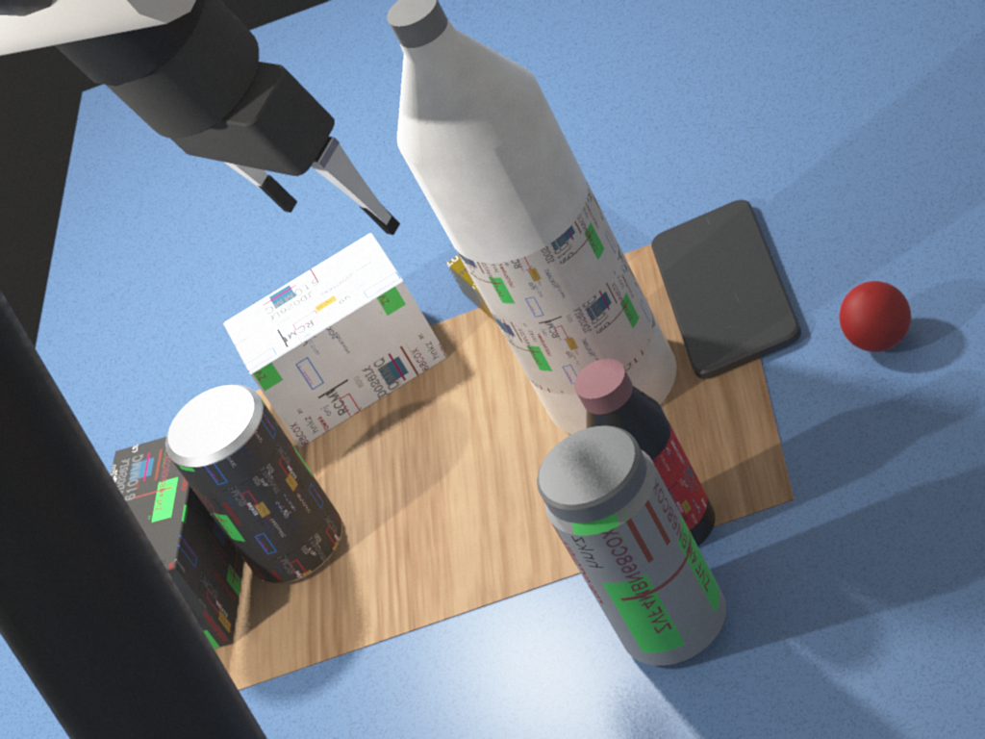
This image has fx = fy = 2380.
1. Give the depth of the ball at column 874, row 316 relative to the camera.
That's 1.4 m.
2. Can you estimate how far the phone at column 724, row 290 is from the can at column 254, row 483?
Somewhere around 0.3 m.
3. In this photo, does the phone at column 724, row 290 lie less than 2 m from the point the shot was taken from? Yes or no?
yes
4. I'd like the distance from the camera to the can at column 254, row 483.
I'd estimate 1.4 m.
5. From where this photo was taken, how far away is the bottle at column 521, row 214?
That's 1.4 m.
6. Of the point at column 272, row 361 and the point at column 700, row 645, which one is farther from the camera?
It would be the point at column 272, row 361.
